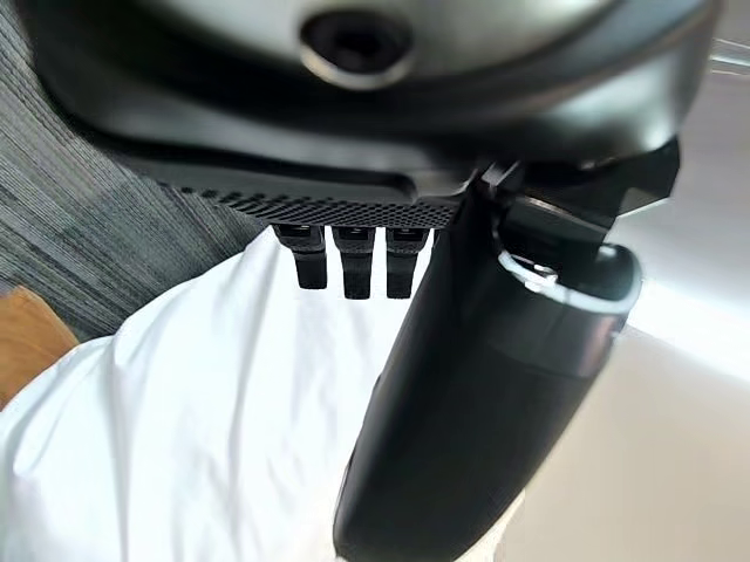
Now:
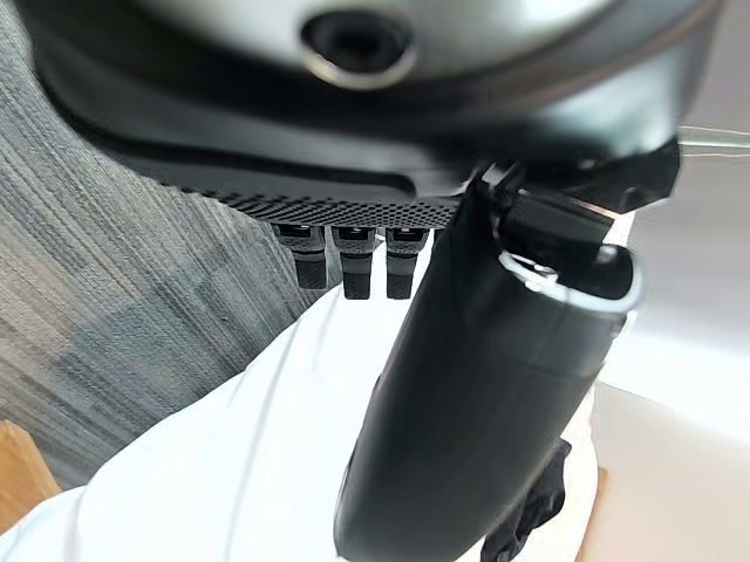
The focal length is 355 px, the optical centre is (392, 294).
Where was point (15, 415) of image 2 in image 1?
[29, 281]
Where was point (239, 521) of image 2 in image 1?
[242, 359]
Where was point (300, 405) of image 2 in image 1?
[291, 276]
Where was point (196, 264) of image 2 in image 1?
hidden
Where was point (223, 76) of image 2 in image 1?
on the gripper
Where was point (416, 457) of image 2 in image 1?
on the gripper
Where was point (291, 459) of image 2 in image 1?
[284, 317]
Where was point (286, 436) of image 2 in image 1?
[279, 299]
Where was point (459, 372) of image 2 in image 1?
on the gripper
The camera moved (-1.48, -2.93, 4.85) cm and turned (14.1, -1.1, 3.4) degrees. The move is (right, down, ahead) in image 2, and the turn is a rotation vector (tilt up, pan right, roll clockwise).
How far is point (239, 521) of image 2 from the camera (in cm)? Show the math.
Match in image 1: (242, 359)
Lens distortion: small
Corrected for the turn = (242, 359) rotated by (-14.1, 1.1, -3.4) degrees = (245, 464)
Parallax in y = 464 - 521 = -57 px
Pixels from centre = 464 - 294 = 170 px
Depth = (focal length * move down - pixels from centre * move ahead) / parallax = (355 * (-2.93) - 170 * 4.85) / (-57) = (-1040.15 - 824.5) / (-57) = -1864.65 / (-57) = 32.7 cm
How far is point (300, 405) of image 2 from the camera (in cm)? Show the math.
Match in image 1: (291, 276)
Lens distortion: small
Corrected for the turn = (291, 276) rotated by (-14.1, 1.1, -3.4) degrees = (298, 370)
Parallax in y = 370 - 405 = -35 px
Pixels from centre = 370 - 294 = 76 px
Depth = (focal length * move down - pixels from centre * move ahead) / parallax = (355 * (-2.93) - 76 * 4.85) / (-35) = (-1040.15 - 368.6) / (-35) = -1408.75 / (-35) = 40.2 cm
